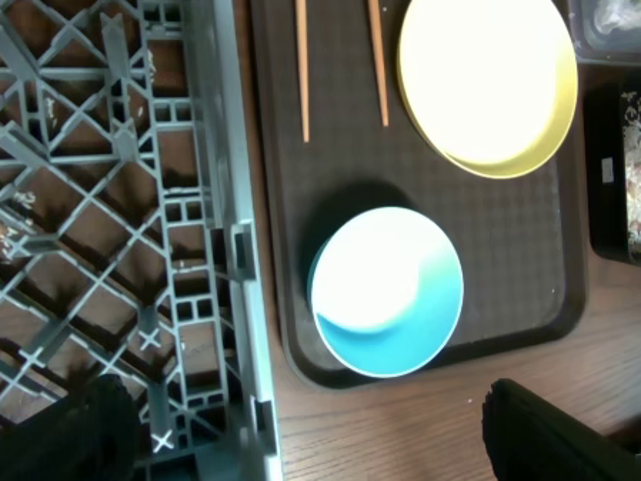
Input: is the point at column 336, row 22 more distant from the lens than the point at column 626, row 210
Answer yes or no.
Output: no
Input: How far away does the point at column 453, row 210 sit from the point where this was shot, in m?
Output: About 0.40 m.
Input: Who's farther from the camera here, the point at column 243, row 3 or the point at column 103, row 69?
Output: The point at column 243, row 3 is the more distant one.
Input: Please report the distance between the lens and the point at column 383, row 287. (Unit: m)
Output: 0.37 m, roughly.
Input: Looking at this photo, what's the depth of the point at column 508, row 146, in m?
Output: Close to 0.42 m.
